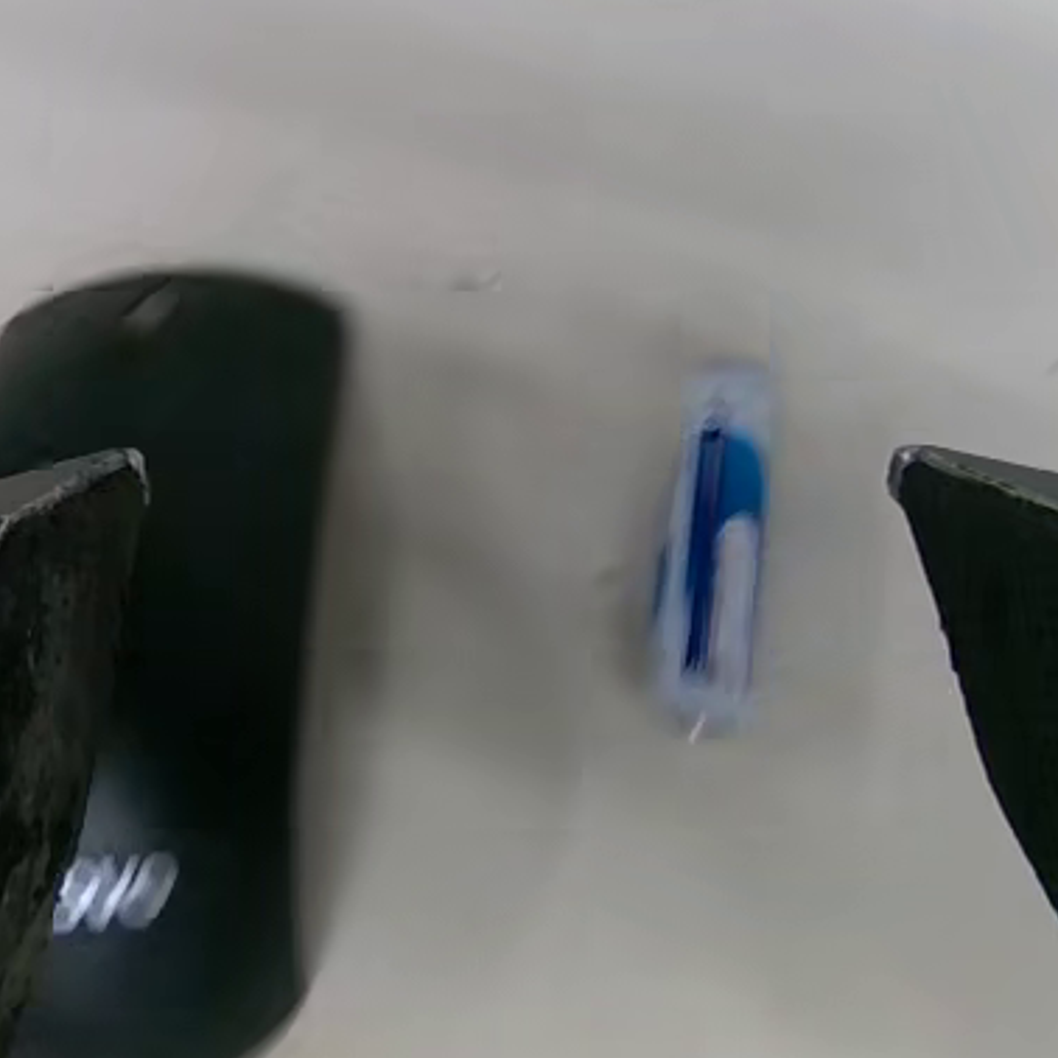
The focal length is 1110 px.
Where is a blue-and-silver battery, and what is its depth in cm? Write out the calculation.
Position in the image: (706, 591)
Endpoints: (666, 546), (760, 554)
Apparent span = √((760 - 666)² + (554 - 546)²) = 94 px
Physical span ≈ 1.2 cm
Depth = focal length × physical span / apparent span = 1110 × 1.2 / 94 = 14.2 cm
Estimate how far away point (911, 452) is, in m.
0.100
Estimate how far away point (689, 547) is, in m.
0.147
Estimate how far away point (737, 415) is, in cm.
16.3
